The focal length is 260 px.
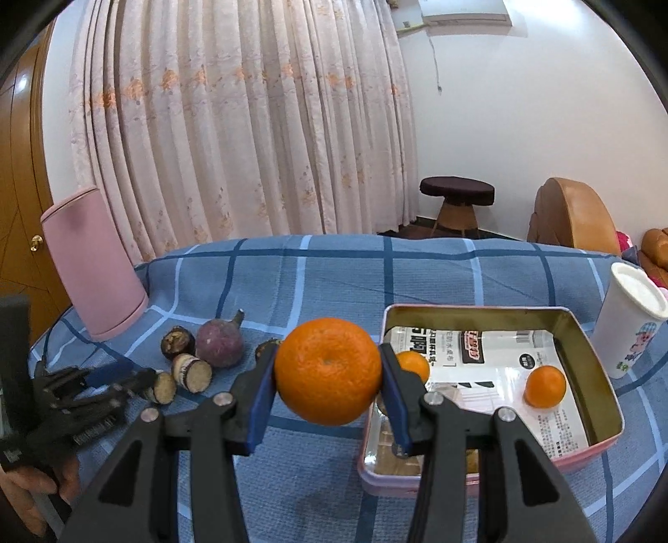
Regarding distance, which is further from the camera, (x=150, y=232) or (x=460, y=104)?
(x=460, y=104)

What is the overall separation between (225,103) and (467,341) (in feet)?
4.132

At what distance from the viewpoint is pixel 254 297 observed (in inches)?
12.34

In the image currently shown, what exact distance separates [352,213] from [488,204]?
42.08 inches

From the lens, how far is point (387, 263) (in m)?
0.288

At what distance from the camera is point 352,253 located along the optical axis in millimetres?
303

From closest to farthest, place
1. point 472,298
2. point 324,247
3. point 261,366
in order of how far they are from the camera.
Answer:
point 261,366 < point 472,298 < point 324,247

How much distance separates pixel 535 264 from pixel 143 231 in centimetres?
112.2

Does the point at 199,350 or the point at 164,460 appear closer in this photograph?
the point at 164,460

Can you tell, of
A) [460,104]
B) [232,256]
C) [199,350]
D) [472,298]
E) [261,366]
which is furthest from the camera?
[460,104]

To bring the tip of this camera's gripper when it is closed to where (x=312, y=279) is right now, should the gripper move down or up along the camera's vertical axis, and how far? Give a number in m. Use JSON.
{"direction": "up", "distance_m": 0.045}

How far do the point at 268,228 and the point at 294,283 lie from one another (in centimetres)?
102.6

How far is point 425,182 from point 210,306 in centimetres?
189.3

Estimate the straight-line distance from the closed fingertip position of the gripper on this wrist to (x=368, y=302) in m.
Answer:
0.161

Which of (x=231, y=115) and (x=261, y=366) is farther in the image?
(x=231, y=115)

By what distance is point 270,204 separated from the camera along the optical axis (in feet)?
4.123

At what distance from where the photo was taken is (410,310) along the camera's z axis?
220mm

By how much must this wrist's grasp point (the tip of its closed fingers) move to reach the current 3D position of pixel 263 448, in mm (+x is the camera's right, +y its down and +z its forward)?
(-49, 87, 34)

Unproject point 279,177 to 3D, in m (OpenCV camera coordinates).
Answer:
(-0.244, -0.572, 1.248)

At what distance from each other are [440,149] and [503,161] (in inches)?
24.80

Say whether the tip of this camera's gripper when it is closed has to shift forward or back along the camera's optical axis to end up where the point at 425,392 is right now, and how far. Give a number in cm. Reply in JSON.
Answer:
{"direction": "back", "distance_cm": 5.0}

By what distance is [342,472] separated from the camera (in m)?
0.143

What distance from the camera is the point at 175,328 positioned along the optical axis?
10.32 inches

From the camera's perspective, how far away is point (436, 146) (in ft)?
6.612

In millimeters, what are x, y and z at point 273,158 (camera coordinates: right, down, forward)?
(-264, -640, 1155)

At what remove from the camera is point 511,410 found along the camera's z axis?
2.39 inches

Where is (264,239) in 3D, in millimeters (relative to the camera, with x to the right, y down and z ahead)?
(-88, -65, 353)
